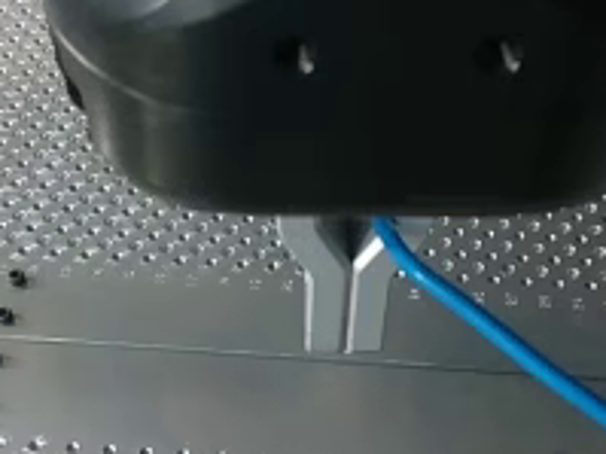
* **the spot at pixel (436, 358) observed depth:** 0.542m.
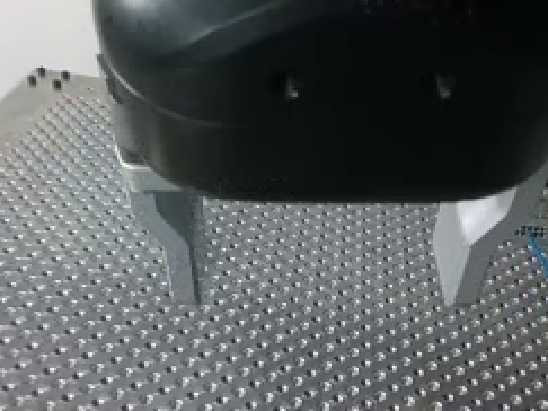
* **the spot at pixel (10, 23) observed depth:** 1.330m.
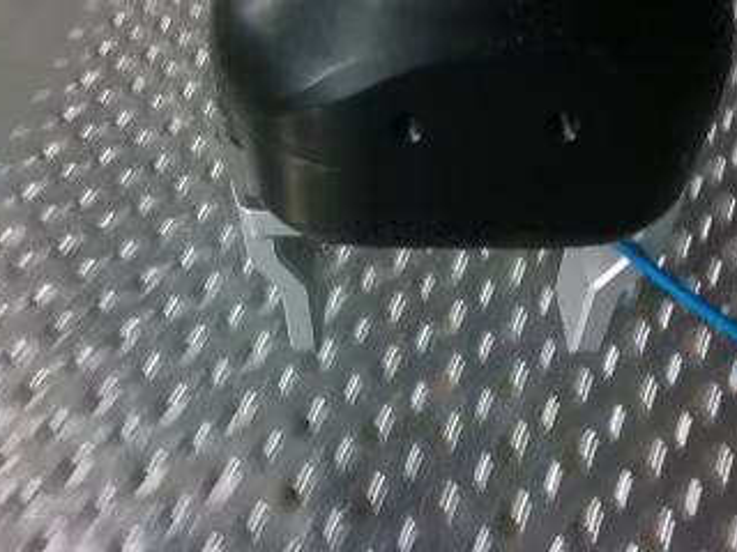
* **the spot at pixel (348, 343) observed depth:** 0.219m.
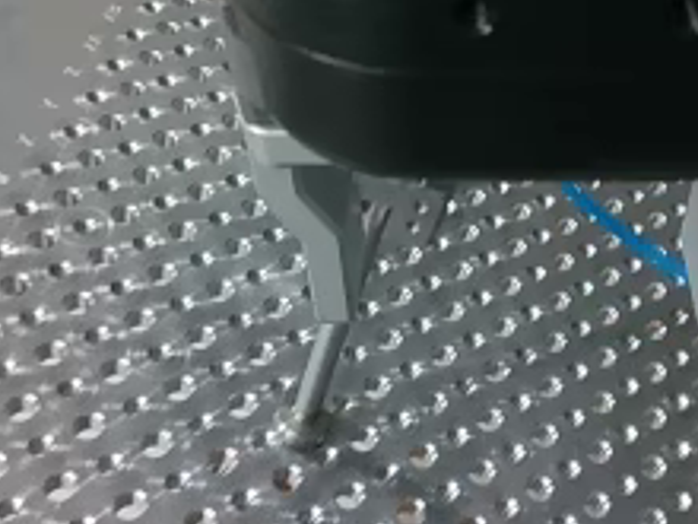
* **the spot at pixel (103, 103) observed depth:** 0.378m.
